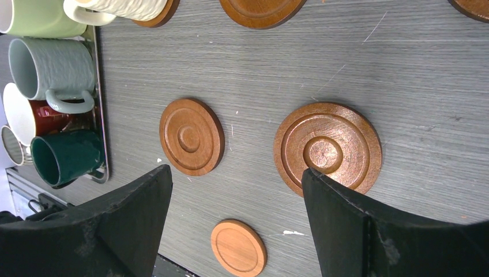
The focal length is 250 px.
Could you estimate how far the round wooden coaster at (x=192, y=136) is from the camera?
approx. 13.7 inches
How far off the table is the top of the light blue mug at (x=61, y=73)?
approx. 3.5 inches
